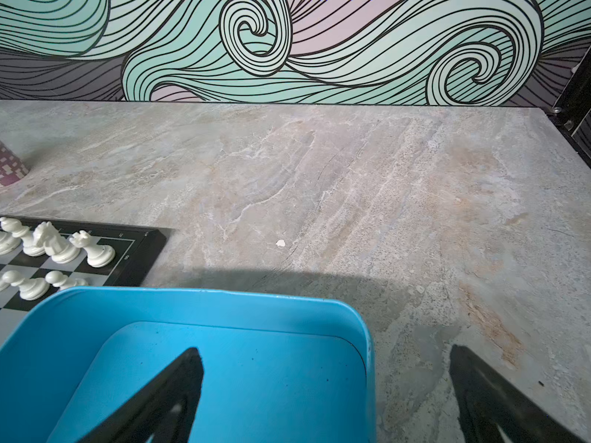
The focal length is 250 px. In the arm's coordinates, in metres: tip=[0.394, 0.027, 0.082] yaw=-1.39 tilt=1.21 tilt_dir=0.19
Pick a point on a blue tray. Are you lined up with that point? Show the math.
Blue tray: at (286, 351)
Spot straight below the gripper: (325, 397)
Gap right in the picture ≈ -0.026 m
Gap up in the picture ≈ 0.025 m
Picture right, in the arm's axes = (cos(yaw), sin(yaw)) = (cos(-1.39), sin(-1.39)) = (0.180, -0.984)
Picture up, in the arm's axes = (-sin(yaw), cos(yaw)) = (0.984, 0.180)
Move = gap right * picture right + gap up * picture up = -0.026 * (0.180, -0.984) + 0.025 * (0.984, 0.180) = (0.020, 0.030) m
Goal = tip + move = (0.394, 0.027) + (0.020, 0.030) = (0.414, 0.057) m
Length of the move = sqrt(0.020^2 + 0.030^2) = 0.036 m
Lined up (within 0.02 m)? 0.036 >= 0.02, so no
